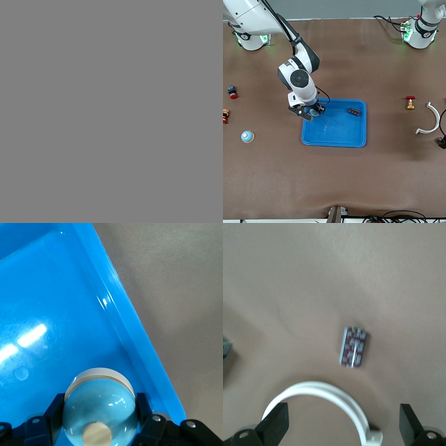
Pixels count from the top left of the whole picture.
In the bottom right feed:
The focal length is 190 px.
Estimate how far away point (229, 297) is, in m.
0.28
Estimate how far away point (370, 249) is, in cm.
23.1
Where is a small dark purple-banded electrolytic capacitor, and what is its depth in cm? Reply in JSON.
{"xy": [354, 347], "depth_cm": 23.4}
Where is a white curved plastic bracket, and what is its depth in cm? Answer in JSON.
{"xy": [330, 397], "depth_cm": 25.4}
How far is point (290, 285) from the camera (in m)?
0.26
